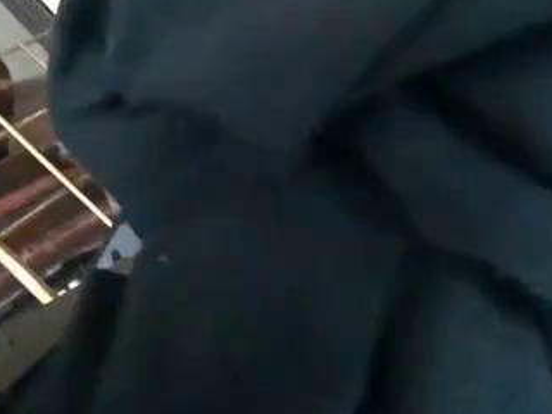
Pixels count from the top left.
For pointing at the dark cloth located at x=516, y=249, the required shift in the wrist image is up.
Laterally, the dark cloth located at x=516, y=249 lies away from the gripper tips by 2.1 centimetres to the right.
